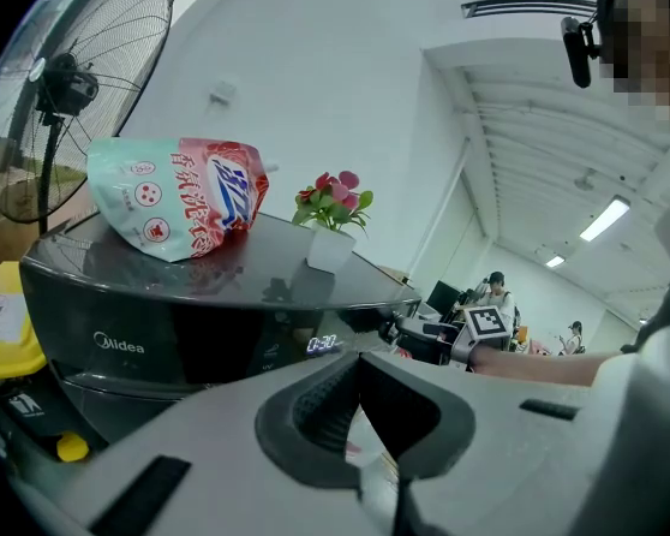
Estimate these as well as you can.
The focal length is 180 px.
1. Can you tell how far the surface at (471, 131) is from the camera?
1.345 m
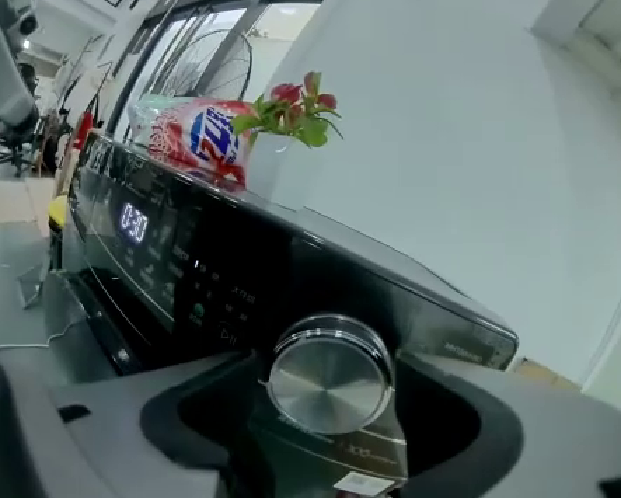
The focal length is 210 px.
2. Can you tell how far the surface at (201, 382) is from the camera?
0.054 m
